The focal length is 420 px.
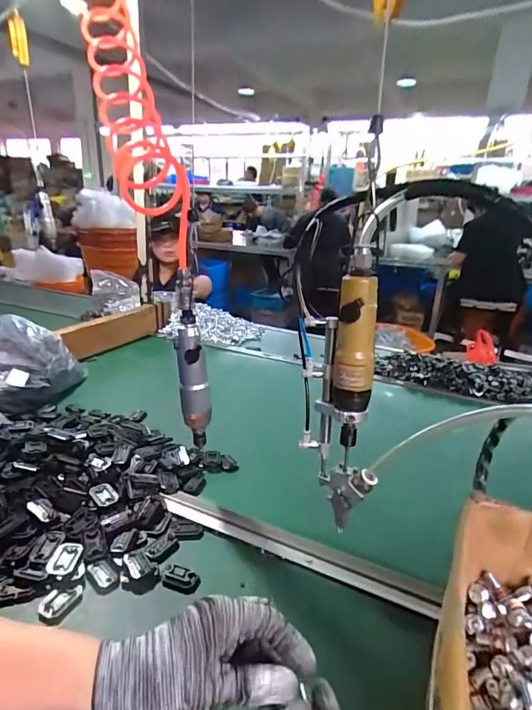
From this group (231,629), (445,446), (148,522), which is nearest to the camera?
(231,629)

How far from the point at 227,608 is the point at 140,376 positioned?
900 mm

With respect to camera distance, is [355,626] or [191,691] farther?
[355,626]

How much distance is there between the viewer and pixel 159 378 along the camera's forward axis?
1.146 metres

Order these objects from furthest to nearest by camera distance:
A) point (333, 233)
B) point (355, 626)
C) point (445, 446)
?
point (333, 233), point (445, 446), point (355, 626)

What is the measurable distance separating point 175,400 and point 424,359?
2.195 feet

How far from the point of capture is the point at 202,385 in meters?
0.563

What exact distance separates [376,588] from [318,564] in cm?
7.0

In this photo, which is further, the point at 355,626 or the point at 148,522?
the point at 148,522

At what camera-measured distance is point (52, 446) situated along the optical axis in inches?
25.13

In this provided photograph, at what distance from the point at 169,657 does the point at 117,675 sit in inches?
1.31

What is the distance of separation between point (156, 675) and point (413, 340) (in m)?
2.680

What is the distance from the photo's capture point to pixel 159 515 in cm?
56.7

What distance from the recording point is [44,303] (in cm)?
168.5

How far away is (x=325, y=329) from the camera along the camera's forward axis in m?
0.450

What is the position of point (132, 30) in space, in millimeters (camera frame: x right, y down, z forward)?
(-210, -508, 662)

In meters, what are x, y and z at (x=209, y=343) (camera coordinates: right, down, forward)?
(-0.172, -0.034, 1.281)

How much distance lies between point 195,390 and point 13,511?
274 mm

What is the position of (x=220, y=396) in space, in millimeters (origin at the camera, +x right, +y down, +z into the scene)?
(-127, 114, 1176)

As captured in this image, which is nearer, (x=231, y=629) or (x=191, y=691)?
(x=191, y=691)

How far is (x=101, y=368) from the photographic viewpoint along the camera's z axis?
1115 millimetres

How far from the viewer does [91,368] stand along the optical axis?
1100 mm

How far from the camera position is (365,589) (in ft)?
1.563
